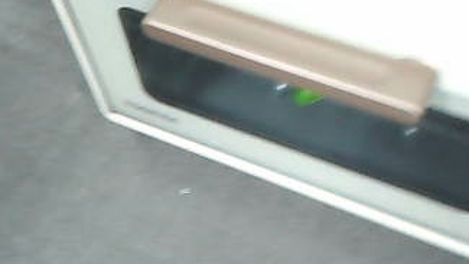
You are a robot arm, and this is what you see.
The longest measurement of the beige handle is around 12.9 centimeters.
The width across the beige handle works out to 2.5 centimeters.
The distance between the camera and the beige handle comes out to 27.4 centimeters.
